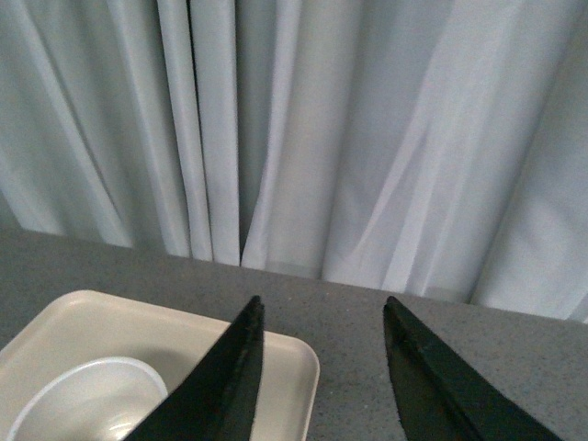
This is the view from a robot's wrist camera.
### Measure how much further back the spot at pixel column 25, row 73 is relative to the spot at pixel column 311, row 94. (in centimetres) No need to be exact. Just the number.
5

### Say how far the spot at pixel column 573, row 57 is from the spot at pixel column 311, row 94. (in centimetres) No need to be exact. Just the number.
21

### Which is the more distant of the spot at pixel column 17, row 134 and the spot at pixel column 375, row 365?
spot at pixel column 17, row 134

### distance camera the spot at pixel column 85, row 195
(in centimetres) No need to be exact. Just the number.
48

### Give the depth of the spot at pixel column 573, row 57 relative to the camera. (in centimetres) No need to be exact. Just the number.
29

